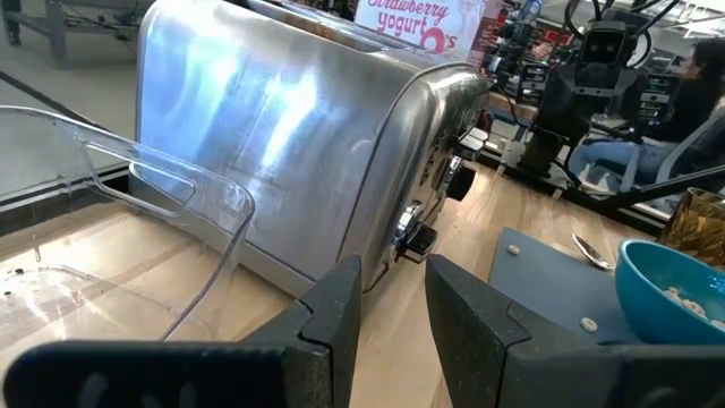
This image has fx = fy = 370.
Question: Work out how far the surface at (511, 145) is from the surface at (91, 48). Answer in a sentence.
Answer: Measured in 3D, the distance from the surface at (511, 145) to the surface at (91, 48) is 397.6cm.

Question: Work out how far the surface at (461, 37) is from the surface at (549, 161). Answer in a sentence.
Answer: Measured in 3D, the distance from the surface at (461, 37) to the surface at (549, 161) is 30.4cm.

Question: Work out how far the surface at (271, 22) is from the surface at (32, 28). Answer in a sentence.
Answer: Measured in 3D, the distance from the surface at (271, 22) to the surface at (32, 28) is 394.6cm.

Question: What's the range from the camera to the surface at (271, 22)? Answer in a sentence.
Answer: From the viewpoint of this photo, the surface at (271, 22) is 25.1cm away.

